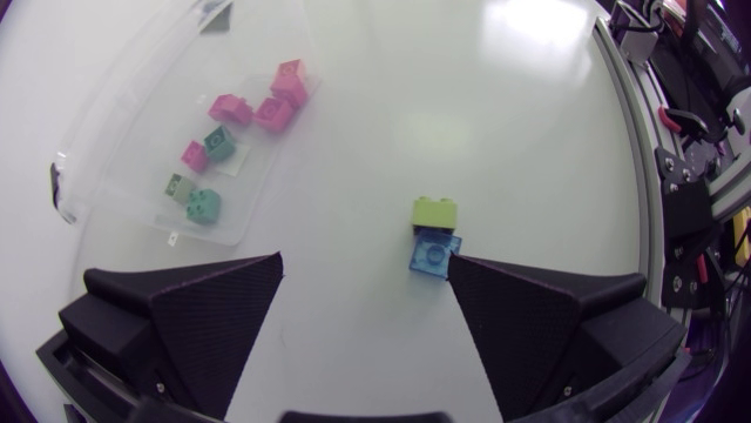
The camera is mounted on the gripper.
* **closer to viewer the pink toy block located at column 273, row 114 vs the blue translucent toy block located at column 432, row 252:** blue translucent toy block
